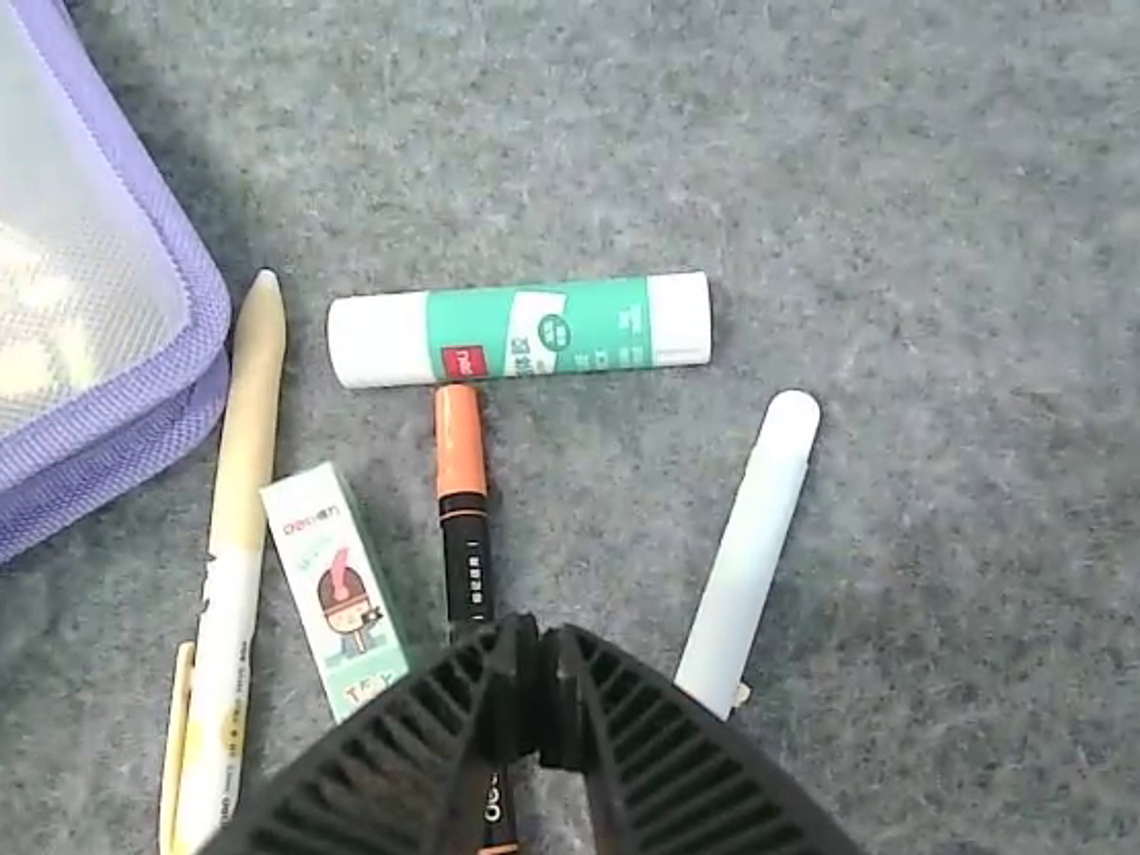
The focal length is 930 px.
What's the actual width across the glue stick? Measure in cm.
2 centimeters
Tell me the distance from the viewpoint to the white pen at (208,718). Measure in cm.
18 centimeters
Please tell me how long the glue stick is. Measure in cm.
8 centimeters
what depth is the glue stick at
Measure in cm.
20 centimeters
